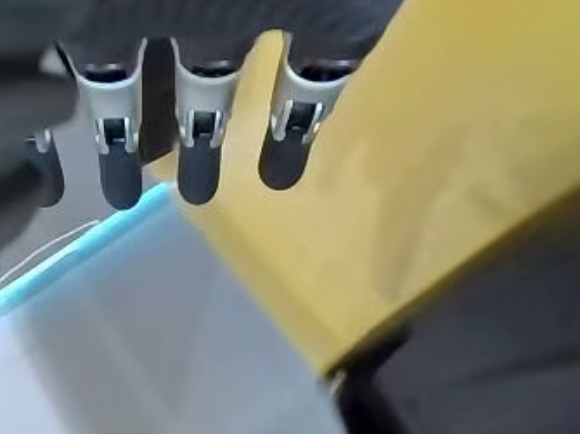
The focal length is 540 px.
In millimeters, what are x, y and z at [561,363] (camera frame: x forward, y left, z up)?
(193, -85, -48)

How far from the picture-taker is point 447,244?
0.21 metres

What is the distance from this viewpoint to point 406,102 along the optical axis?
7.85 inches

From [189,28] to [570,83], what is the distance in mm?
123

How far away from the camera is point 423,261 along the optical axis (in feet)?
0.71

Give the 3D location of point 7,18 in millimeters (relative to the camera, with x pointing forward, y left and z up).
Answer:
(51, 27, 19)

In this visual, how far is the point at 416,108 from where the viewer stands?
19.8cm

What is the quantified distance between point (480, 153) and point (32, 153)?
138 mm

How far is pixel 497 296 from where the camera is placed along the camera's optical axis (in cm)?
19.6

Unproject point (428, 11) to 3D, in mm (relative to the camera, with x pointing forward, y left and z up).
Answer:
(183, -39, 60)

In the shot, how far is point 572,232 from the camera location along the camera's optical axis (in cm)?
17.8

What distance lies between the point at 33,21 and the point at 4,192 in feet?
0.06

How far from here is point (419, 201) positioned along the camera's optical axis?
208 mm

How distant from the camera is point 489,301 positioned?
19.9cm

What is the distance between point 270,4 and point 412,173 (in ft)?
0.41

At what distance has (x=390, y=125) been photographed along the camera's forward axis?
205mm

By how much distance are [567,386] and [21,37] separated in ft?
0.65
